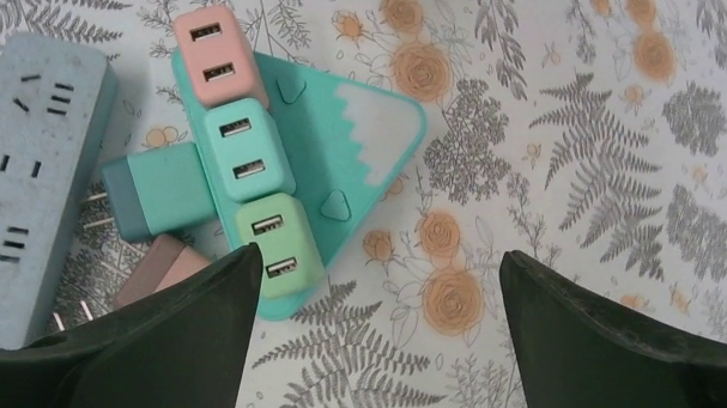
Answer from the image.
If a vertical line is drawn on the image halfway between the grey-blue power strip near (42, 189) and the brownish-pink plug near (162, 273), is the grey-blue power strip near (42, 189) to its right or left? left
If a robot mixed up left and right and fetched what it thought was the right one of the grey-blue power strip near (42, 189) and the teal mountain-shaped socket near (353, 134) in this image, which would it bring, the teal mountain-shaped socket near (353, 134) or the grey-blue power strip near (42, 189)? the grey-blue power strip
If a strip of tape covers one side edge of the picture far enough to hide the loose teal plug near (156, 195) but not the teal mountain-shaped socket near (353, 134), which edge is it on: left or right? left
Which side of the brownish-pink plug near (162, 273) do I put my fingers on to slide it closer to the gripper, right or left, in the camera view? left
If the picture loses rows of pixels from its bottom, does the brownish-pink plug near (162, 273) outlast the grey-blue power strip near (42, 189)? no
